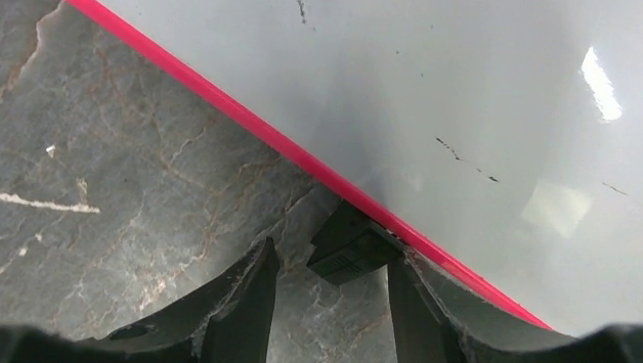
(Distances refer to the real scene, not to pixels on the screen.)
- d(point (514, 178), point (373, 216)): 55 millimetres
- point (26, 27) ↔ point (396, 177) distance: 126 millimetres
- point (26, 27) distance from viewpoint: 140 millimetres
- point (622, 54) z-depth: 156 millimetres
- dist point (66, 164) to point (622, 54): 195 millimetres
